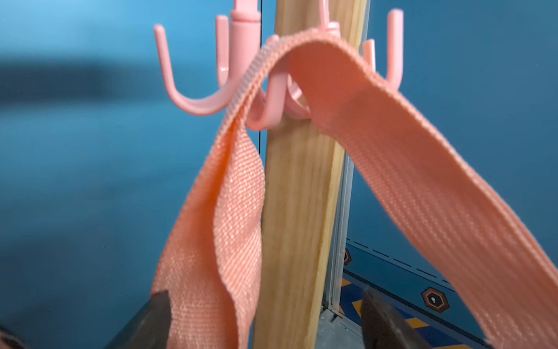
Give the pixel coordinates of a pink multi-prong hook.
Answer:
(246, 46)

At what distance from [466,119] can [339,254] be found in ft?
1.238

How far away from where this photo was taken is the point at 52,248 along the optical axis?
23.6cm

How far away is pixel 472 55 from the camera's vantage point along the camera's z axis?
423 mm

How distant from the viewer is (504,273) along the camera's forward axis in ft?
0.356

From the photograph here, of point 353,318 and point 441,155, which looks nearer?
point 441,155

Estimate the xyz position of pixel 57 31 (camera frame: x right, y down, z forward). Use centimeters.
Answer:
(-18.0, -10.9, 20.1)

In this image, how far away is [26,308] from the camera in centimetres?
23.2

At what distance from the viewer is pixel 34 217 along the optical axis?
0.220 meters

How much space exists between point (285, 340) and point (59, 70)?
26.8cm

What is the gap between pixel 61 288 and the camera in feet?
0.819

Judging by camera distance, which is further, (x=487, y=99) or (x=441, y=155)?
(x=487, y=99)

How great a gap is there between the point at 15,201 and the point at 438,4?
23.69 inches

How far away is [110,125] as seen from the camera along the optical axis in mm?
248

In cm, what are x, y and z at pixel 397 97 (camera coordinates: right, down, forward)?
(4.0, -2.5, 9.1)

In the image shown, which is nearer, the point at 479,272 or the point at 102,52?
the point at 479,272

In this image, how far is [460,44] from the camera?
1.407 feet

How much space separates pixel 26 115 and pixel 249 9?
220 millimetres

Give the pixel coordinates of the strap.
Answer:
[213, 230]
